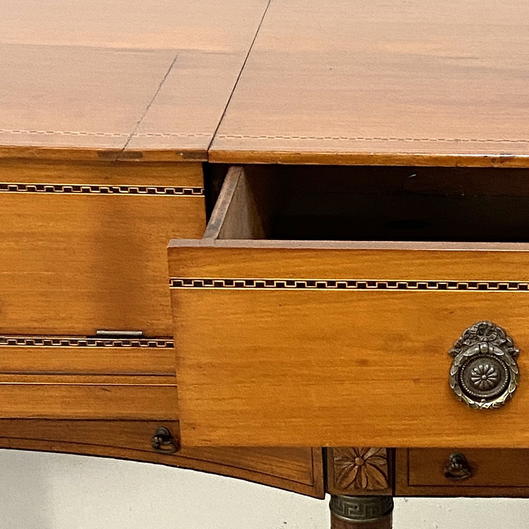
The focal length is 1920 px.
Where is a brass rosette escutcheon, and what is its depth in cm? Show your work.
Position in the image: (484, 366)
Opposite edges: (484, 319), (484, 410)
Size in the image = 410 - 319 = 91 px
Real size ~ 8.3 cm
Depth = focal length * real size / size in the image = 1920 * 8.3 / 91 = 175.1 cm
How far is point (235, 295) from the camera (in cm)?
174.9
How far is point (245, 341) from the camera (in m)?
1.77
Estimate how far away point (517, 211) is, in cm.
227.2
